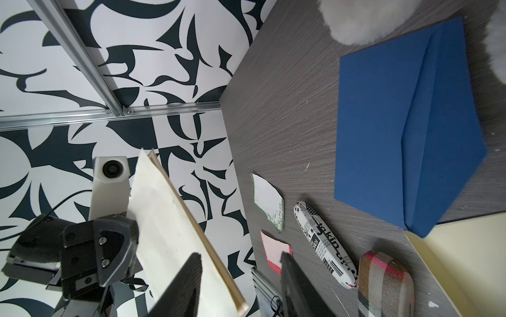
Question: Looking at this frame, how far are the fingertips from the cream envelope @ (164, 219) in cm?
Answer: Straight-line range from the fingertips to the cream envelope @ (164, 219): 7.5 cm.

